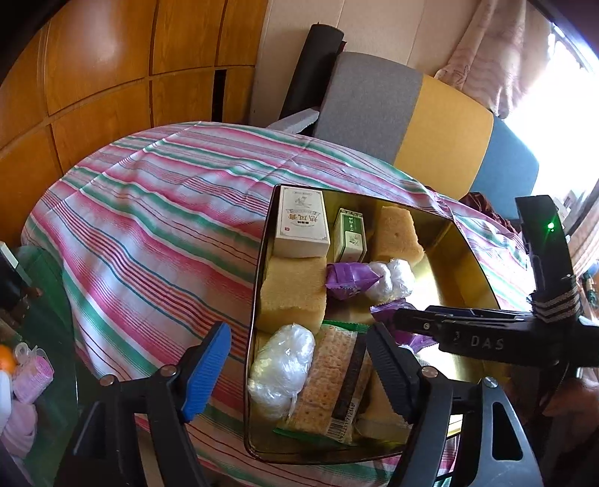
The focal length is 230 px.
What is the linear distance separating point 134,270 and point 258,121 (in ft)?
4.409

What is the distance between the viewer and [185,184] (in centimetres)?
32.5

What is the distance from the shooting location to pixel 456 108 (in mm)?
638

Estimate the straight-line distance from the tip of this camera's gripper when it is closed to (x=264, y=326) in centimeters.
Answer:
6.1

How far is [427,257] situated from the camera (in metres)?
0.308

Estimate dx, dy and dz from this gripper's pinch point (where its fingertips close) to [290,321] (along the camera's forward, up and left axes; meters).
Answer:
(0.050, -0.013, 0.006)

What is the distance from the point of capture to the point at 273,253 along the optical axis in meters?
0.213

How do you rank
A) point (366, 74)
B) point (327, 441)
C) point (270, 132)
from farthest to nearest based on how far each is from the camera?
point (366, 74) → point (270, 132) → point (327, 441)

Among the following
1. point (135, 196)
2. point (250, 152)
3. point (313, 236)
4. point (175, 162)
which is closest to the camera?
point (313, 236)

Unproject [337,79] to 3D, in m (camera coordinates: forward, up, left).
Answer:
(0.759, 0.791, -0.171)

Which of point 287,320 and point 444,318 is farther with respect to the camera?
point 287,320

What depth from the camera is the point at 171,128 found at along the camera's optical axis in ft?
1.628

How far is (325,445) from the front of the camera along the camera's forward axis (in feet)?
0.406

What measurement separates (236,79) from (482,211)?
1.248 meters

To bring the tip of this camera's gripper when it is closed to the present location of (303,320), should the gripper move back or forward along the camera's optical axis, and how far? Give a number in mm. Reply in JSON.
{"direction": "forward", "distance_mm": 50}

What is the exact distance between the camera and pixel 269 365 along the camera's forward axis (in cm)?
14.1

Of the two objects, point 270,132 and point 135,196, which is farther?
point 270,132

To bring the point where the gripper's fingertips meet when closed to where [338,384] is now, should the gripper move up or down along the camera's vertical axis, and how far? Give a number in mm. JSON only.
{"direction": "down", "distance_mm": 54}

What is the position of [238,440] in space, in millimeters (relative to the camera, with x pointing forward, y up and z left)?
(134, -137, 46)

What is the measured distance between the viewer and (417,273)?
28.3 cm

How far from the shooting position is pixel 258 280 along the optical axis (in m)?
0.178

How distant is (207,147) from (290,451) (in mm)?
527

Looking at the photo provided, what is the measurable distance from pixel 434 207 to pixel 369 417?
1.339 feet

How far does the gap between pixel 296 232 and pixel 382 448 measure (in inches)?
8.23

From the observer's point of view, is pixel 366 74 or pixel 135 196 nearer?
pixel 135 196

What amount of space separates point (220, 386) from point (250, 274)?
120 millimetres

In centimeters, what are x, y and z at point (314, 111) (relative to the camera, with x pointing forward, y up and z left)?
(84.9, 65.5, -7.2)
